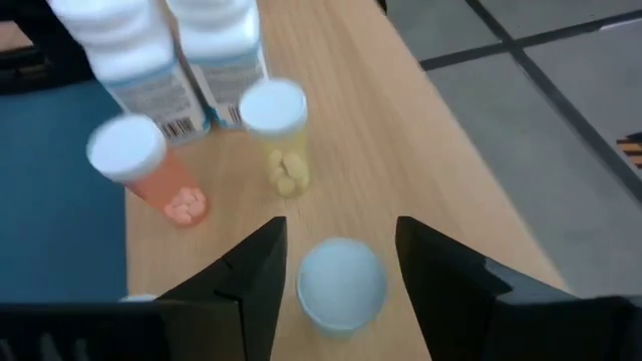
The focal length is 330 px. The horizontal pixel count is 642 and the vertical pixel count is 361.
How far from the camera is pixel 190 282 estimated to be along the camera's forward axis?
0.207ft

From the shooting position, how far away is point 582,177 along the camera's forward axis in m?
1.213

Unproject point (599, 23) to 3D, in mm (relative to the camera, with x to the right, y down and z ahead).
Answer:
(1411, -777, 1623)

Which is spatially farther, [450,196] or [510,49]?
[510,49]

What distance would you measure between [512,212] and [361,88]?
0.369 feet

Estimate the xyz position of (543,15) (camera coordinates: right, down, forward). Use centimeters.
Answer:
(116.7, -84.6, 167.6)

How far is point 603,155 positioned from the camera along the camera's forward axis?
49.30 inches

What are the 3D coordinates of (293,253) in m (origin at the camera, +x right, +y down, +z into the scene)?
(-0.012, 0.037, 0.160)

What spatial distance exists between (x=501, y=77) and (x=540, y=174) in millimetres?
513

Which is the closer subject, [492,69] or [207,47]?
[207,47]

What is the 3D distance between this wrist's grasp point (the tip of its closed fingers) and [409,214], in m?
0.067

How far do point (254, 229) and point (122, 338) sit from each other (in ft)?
0.441

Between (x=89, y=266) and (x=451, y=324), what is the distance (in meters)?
0.349

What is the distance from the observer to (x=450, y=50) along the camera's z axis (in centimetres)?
158.2

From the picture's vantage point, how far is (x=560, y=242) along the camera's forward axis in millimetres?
1102

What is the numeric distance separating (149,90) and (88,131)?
1.018 feet

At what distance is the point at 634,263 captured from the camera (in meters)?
1.053

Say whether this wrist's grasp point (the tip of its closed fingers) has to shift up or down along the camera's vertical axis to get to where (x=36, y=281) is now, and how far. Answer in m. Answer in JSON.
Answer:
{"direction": "down", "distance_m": 0.080}

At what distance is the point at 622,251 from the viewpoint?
107.4 centimetres

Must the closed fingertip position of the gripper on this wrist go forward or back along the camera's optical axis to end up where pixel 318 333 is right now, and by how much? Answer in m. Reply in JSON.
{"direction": "forward", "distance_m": 0.033}

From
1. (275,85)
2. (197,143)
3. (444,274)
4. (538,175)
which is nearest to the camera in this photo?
(444,274)

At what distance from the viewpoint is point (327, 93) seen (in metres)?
0.209

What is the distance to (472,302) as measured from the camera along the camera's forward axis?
6.6 centimetres

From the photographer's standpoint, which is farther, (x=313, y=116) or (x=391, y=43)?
(x=391, y=43)

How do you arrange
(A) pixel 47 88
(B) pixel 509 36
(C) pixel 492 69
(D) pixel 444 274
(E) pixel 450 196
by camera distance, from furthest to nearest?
(B) pixel 509 36 → (C) pixel 492 69 → (A) pixel 47 88 → (E) pixel 450 196 → (D) pixel 444 274

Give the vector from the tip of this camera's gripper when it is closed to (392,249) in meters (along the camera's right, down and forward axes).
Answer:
(0.025, 0.016, 0.049)

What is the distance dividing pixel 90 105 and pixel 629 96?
191.0 cm
